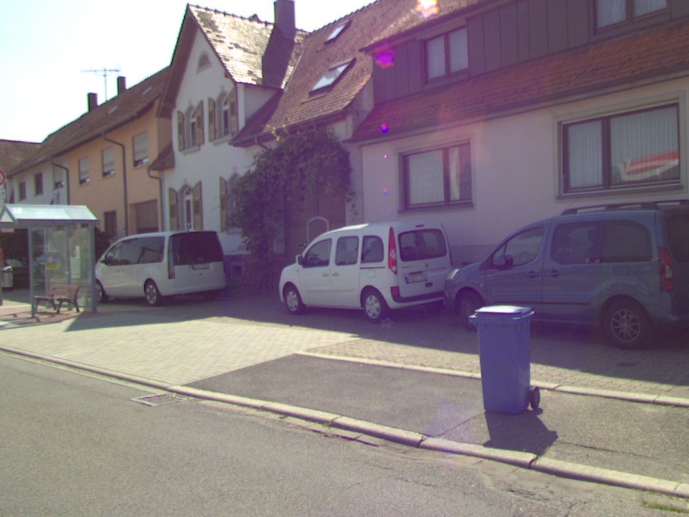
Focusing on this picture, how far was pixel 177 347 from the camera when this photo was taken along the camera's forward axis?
417 inches

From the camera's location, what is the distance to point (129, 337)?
12117 mm

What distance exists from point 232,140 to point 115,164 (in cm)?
1168

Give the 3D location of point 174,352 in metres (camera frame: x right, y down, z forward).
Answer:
(-2.53, 1.36, 10.11)

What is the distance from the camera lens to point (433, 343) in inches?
368

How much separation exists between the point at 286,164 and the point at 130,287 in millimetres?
5712

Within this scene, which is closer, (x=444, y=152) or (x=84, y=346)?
(x=84, y=346)

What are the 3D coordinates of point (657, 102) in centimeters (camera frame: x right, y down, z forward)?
(505, -244, 1044)

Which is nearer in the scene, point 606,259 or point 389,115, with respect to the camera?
point 606,259

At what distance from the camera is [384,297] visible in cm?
1205

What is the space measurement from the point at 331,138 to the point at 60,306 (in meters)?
9.60

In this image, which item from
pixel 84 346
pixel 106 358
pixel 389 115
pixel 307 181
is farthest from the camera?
pixel 307 181

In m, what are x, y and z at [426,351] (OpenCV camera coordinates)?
(1.08, 1.18, 8.61)

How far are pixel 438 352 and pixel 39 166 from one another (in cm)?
3791

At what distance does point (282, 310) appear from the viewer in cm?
1481

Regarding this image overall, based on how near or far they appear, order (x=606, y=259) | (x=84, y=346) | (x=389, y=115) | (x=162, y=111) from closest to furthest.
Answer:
(x=606, y=259), (x=84, y=346), (x=389, y=115), (x=162, y=111)

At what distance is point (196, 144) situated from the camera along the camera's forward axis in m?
24.0

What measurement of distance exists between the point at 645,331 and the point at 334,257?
6.36 meters

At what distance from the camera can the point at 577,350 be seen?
815cm

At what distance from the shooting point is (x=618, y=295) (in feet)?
28.3

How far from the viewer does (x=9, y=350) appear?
11.9m

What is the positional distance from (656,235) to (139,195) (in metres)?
23.4

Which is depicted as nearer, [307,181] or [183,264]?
[307,181]
